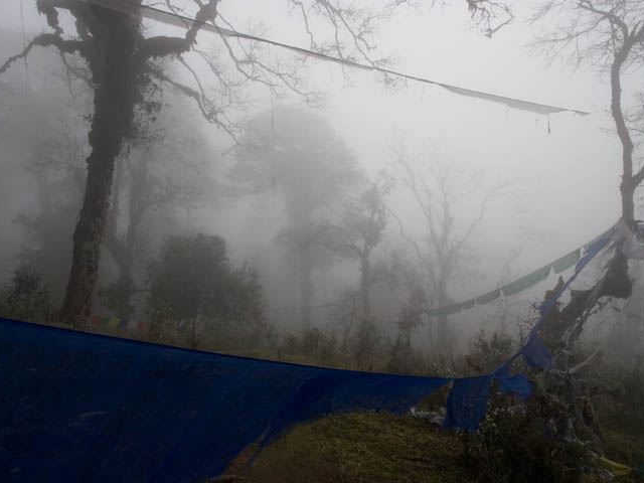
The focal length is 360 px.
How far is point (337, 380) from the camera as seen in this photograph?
2728 mm

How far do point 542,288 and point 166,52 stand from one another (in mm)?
37227

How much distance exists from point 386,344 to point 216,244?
7.30 meters

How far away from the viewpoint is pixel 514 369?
24.9ft

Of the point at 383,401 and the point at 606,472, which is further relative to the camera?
the point at 606,472

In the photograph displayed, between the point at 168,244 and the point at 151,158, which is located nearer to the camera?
the point at 168,244

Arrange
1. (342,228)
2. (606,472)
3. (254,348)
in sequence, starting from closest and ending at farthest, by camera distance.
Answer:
(606,472), (254,348), (342,228)

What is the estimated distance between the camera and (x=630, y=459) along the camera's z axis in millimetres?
5223

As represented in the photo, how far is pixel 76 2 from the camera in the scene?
29.5 feet

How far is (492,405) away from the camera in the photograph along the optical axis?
4.75m

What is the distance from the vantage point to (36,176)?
20.9 m

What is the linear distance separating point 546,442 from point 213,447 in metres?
3.31

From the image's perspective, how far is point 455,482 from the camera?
11.4 ft

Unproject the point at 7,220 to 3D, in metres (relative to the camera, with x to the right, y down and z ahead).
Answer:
(-17.95, -1.13, 21.20)

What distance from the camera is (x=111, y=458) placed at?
75.4 inches

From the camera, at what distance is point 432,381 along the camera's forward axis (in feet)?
10.7

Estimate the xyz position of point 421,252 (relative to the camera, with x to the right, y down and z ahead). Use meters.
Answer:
(5.99, 0.67, 21.27)

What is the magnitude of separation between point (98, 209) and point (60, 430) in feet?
24.5

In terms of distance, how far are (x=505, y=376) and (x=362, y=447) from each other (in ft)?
6.26

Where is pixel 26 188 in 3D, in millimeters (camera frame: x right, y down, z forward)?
(-17865, -3149, 22499)

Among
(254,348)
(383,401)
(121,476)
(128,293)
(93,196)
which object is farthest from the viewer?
(128,293)

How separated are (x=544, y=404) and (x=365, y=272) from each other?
14.7 meters

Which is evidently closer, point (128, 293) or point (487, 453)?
point (487, 453)
